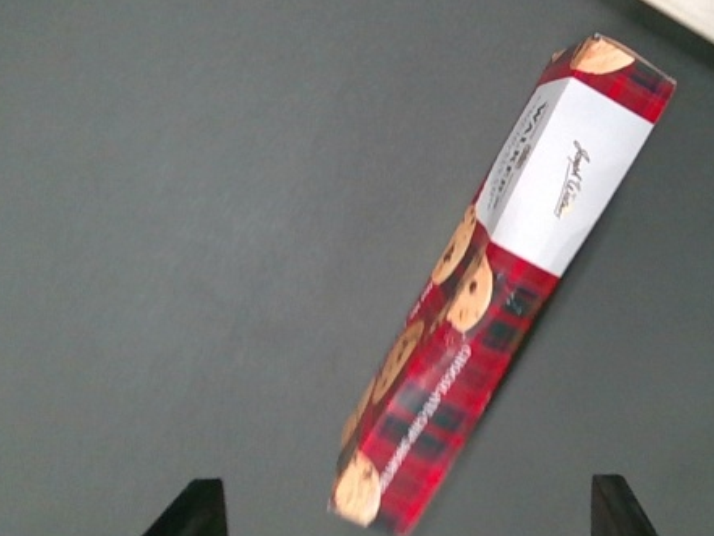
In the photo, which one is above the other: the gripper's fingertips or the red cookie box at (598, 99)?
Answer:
the red cookie box at (598, 99)
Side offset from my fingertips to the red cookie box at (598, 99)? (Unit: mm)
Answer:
79 millimetres to the right
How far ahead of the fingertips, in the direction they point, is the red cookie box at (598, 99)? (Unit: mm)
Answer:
135 millimetres
